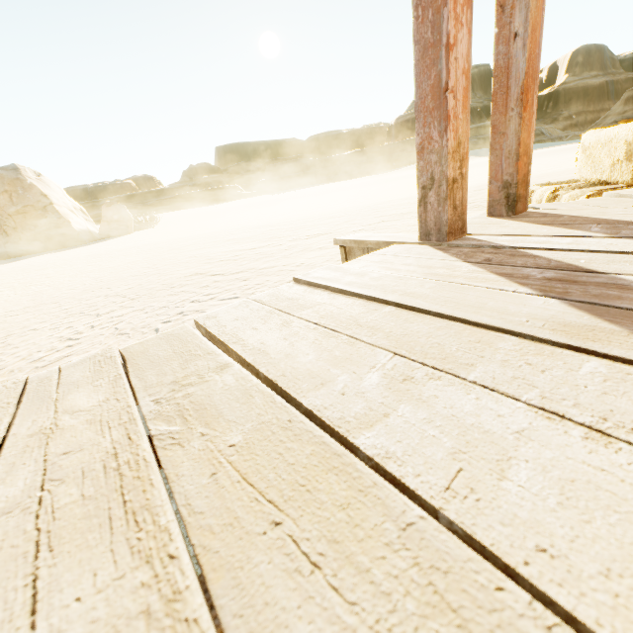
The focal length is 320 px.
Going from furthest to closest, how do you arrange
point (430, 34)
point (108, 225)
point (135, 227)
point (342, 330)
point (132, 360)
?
point (135, 227) → point (108, 225) → point (430, 34) → point (132, 360) → point (342, 330)

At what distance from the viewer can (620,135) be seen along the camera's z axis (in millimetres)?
2393

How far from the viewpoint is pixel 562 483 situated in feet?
1.26

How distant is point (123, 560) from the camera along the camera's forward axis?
1.26 feet

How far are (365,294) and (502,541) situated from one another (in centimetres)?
80

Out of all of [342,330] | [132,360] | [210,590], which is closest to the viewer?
[210,590]

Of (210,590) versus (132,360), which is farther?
(132,360)

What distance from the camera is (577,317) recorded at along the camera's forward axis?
2.38ft

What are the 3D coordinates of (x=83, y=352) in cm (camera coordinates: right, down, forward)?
(-163, 25, 222)

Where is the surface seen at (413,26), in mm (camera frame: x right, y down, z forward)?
(422, -1258, 1371)

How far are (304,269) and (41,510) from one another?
119 inches

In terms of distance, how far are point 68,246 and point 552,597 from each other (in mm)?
19048

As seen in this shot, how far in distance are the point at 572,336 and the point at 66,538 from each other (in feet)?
3.05

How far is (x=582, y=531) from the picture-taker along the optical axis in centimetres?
33

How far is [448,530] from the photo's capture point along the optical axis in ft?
1.24

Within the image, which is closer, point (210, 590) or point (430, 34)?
point (210, 590)

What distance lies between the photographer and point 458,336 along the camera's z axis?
0.74 m

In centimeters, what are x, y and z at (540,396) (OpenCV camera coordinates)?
(37, 13, 52)

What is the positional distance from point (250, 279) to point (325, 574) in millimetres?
3187

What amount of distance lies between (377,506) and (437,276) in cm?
93

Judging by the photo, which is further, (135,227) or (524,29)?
(135,227)

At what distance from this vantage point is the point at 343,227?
228 inches

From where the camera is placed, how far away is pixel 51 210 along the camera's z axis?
14.6 meters
